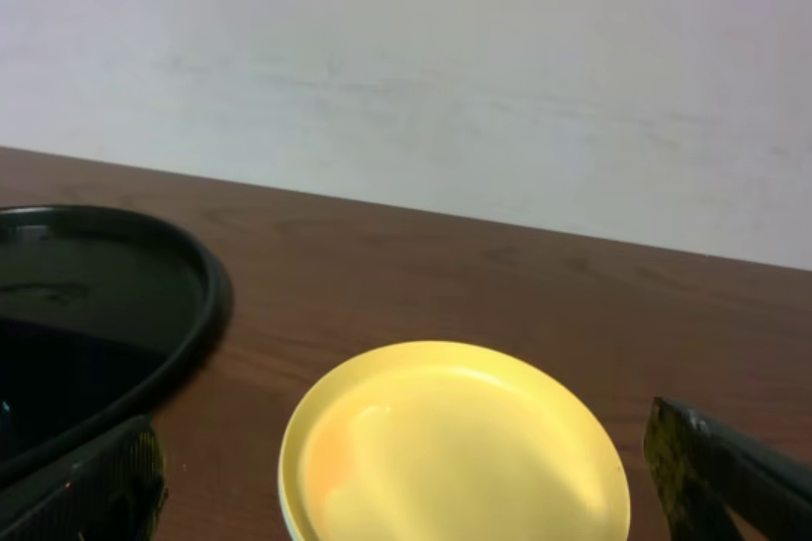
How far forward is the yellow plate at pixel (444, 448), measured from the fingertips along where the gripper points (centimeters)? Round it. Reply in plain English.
To be level with the yellow plate at pixel (444, 448), the gripper must still advance 15 centimeters.
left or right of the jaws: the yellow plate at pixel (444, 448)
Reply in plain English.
The side of the gripper that the yellow plate at pixel (444, 448) is on is the right.
